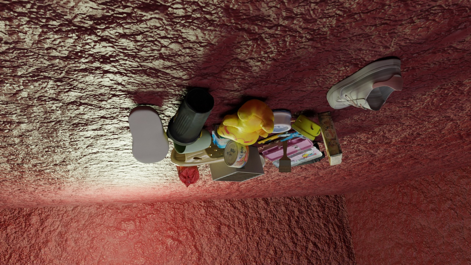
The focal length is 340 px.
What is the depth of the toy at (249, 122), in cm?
96.1
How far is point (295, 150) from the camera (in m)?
1.324
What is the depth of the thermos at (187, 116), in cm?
89.8
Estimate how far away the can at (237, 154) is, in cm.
105.8
